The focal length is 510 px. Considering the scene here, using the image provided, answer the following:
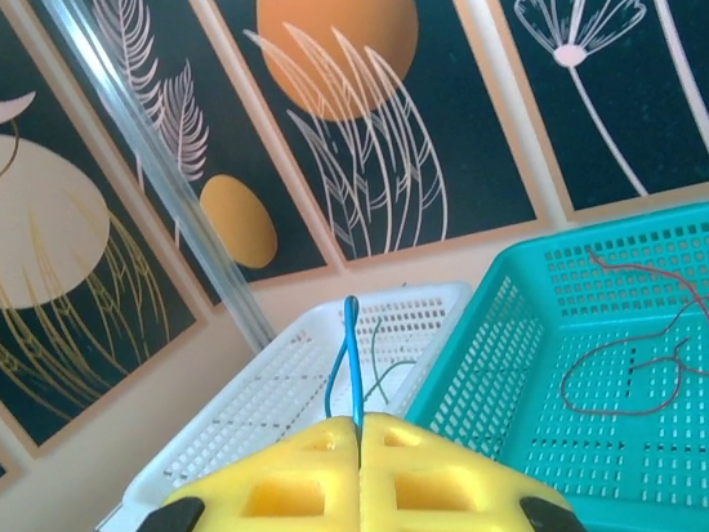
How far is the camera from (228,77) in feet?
2.416

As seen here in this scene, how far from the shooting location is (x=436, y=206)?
669mm

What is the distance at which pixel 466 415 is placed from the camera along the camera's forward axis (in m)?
0.430

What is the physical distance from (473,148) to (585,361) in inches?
10.52

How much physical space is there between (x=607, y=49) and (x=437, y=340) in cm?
32.3

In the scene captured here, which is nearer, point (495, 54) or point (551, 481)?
point (551, 481)

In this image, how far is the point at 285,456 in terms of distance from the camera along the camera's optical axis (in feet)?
0.246

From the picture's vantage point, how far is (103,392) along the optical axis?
0.775 meters

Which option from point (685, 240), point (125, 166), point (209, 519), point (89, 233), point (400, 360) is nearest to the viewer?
point (209, 519)

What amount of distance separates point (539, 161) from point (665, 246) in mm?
156

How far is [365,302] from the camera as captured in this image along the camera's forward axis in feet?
2.150

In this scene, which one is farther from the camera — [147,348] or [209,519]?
[147,348]

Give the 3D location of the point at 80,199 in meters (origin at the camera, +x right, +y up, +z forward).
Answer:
(-0.434, 0.106, 0.795)

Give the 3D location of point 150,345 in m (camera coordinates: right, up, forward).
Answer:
(-0.339, -0.133, 0.842)

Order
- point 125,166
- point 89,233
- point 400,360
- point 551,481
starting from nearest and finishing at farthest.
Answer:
point 551,481 < point 400,360 < point 89,233 < point 125,166

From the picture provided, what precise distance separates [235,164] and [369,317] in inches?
13.85

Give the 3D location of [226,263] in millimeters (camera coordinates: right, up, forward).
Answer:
(-240, 5, 950)

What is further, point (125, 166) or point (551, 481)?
point (125, 166)

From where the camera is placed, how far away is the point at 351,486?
0.067 meters

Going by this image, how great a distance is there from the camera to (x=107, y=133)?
84.2cm

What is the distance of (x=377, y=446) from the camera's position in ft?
0.256

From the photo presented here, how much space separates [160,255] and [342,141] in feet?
1.327

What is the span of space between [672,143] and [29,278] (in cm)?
82.5
